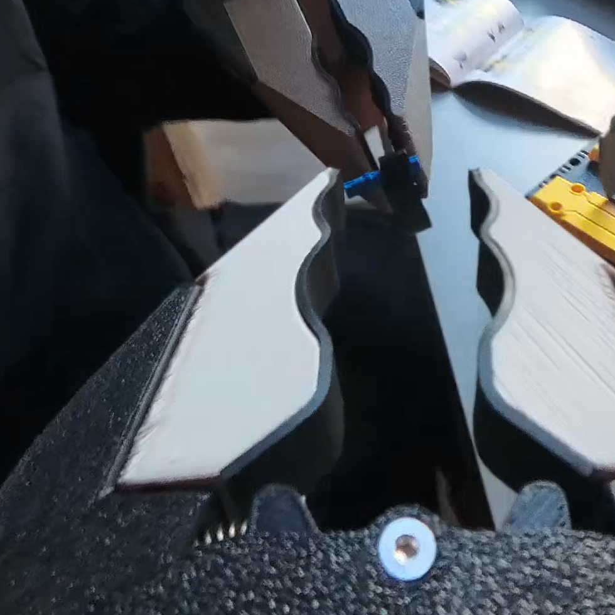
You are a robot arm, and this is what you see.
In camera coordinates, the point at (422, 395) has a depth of 20 centimeters.
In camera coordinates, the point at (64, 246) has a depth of 25 centimeters.
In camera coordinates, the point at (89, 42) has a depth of 33 centimeters.
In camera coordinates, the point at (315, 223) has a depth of 11 centimeters.
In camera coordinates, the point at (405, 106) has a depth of 15 centimeters.
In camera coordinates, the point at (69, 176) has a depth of 27 centimeters.
